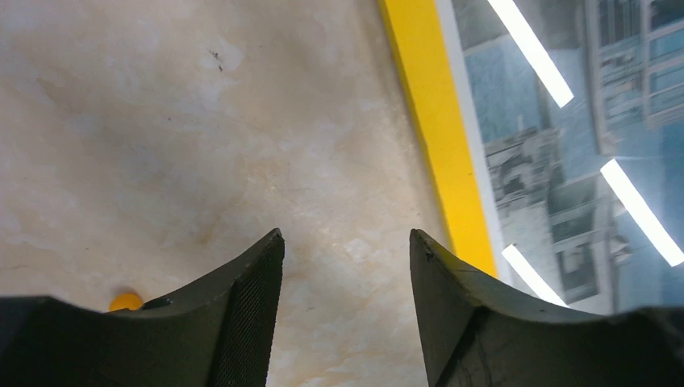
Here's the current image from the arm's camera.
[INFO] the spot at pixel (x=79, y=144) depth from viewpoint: 18 cm
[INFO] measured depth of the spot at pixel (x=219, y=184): 19 cm
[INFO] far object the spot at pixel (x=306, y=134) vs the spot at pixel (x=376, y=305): The spot at pixel (x=376, y=305)
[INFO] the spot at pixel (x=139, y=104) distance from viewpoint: 18 cm
